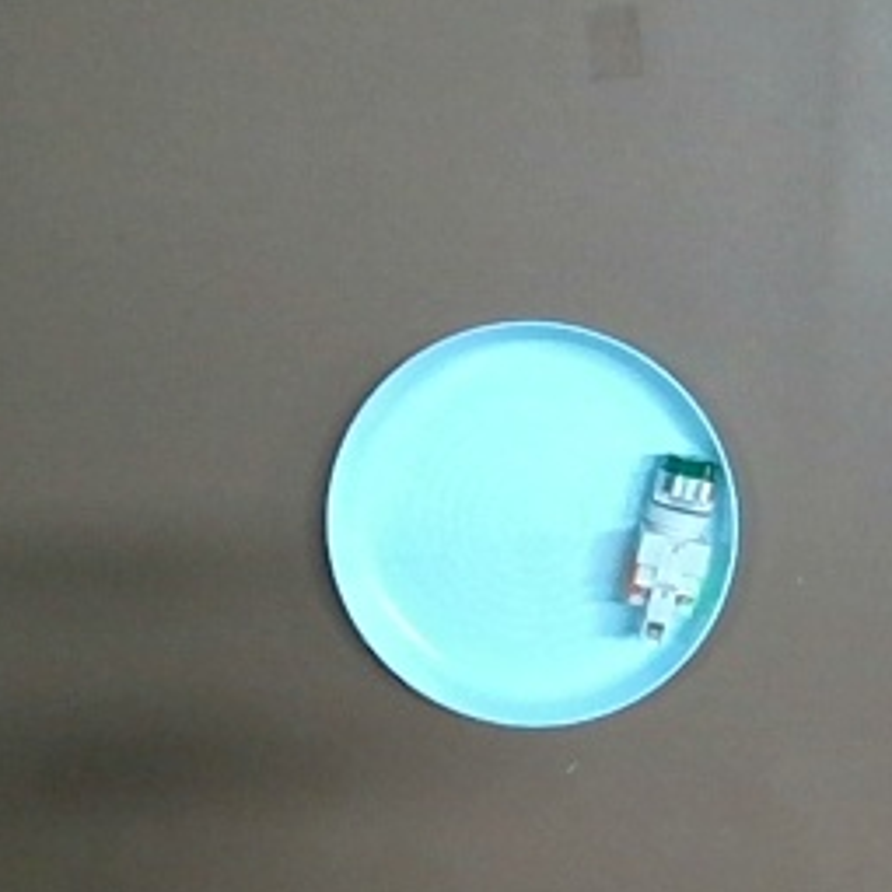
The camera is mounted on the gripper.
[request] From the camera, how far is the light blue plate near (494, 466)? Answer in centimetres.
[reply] 61.9 centimetres.
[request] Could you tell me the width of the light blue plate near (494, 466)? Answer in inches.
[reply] 7.3 inches.
